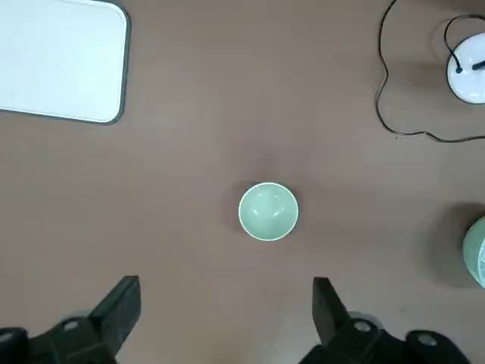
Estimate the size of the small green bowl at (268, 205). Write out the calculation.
True size ~ 12.2 cm
Edges: (239, 211), (298, 211)
Size in pixels = 298 - 239 = 59 px
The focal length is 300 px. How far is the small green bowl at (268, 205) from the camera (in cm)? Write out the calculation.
Depth = focal length * true size / size in pixels = 300 * 12.2 / 59 = 62.0 cm
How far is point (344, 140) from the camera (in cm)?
63.0
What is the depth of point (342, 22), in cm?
59.9
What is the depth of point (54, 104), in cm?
61.3
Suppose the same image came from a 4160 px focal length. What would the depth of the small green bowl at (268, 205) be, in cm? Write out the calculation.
Depth = focal length * true size / size in pixels = 4160 * 12.2 / 59 = 860.2 cm
